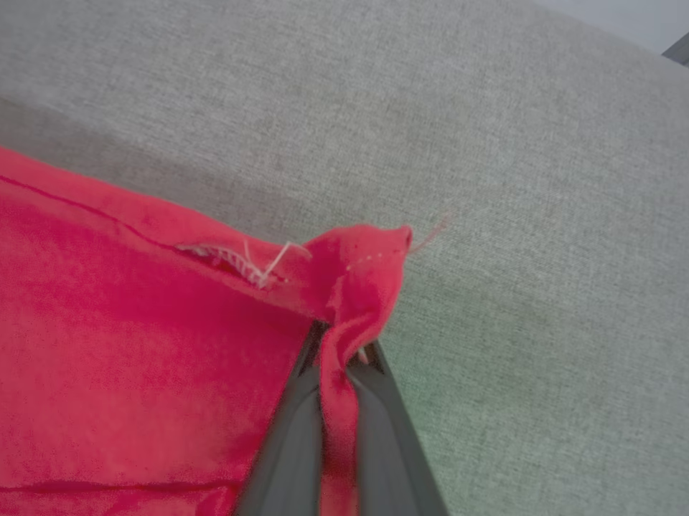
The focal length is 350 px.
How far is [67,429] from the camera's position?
0.380ft

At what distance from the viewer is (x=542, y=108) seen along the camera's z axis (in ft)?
0.59

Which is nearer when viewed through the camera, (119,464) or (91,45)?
(119,464)

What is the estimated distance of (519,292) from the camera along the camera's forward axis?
15.5 cm

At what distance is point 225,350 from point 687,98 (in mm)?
279

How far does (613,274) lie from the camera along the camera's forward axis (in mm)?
164

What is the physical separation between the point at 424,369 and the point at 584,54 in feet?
0.63

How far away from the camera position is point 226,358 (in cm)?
12.5

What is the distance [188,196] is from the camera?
14.3 centimetres

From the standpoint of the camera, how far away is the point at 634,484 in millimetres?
146

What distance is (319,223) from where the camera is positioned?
0.486ft

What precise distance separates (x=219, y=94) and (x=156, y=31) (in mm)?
47

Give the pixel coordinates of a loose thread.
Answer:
(277, 260)

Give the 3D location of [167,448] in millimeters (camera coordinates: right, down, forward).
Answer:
(-61, 66, 119)

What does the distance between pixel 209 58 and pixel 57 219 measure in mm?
96

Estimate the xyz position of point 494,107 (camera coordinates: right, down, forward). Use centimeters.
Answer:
(7.4, -7.4, 17.4)
